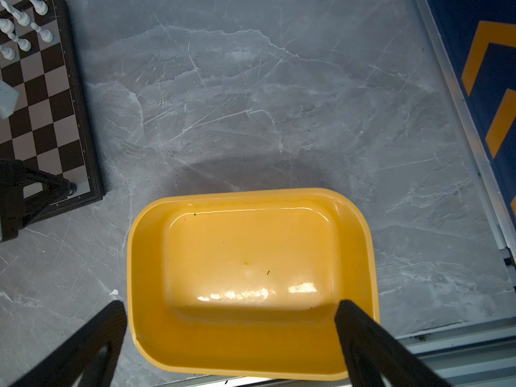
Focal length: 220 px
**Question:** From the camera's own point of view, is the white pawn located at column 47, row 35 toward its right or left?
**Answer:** left

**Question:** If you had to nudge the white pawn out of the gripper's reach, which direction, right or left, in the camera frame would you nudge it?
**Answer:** left

